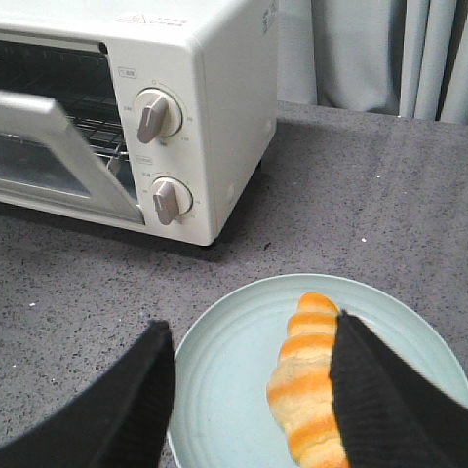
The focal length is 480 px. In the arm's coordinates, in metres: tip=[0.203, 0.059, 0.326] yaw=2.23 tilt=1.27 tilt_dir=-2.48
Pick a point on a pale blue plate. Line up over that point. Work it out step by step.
Pale blue plate: pixel (223, 370)
Spot straight below the gripper: below the image
Error right in the image ≈ -0.031 m
Error up in the image ≈ 0.135 m
Image right, in the arm's axes = (cos(yaw), sin(yaw)) = (cos(2.23), sin(2.23)) = (-0.612, 0.790)
Image up, in the arm's axes = (-sin(yaw), cos(yaw)) = (-0.790, -0.612)
Move = error right · image right + error up · image up = -0.031 · (-0.612, 0.790) + 0.135 · (-0.790, -0.612) = (-0.088, -0.107) m
New position = tip + move = (0.203, 0.059) + (-0.088, -0.107) = (0.115, -0.048) m
Distance to move = √((-0.088)² + (-0.107)²) = 0.139 m
Lined up before the move (within 0.02 m)? 0.139 ≥ 0.02, so no
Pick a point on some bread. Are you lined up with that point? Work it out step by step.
Bread: pixel (306, 385)
Spot straight below the gripper: below the image
Error right in the image ≈ 0.024 m
Error up in the image ≈ 0.100 m
Image right, in the arm's axes = (cos(yaw), sin(yaw)) = (cos(2.23), sin(2.23)) = (-0.612, 0.790)
Image up, in the arm's axes = (-sin(yaw), cos(yaw)) = (-0.790, -0.612)
Move = error right · image right + error up · image up = 0.024 · (-0.612, 0.790) + 0.100 · (-0.790, -0.612) = (-0.094, -0.042) m
New position = tip + move = (0.203, 0.059) + (-0.094, -0.042) = (0.109, 0.017) m
Distance to move = √((-0.094)² + (-0.042)²) = 0.103 m
Lined up (within 0.02 m)? 0.103 ≥ 0.02, so no
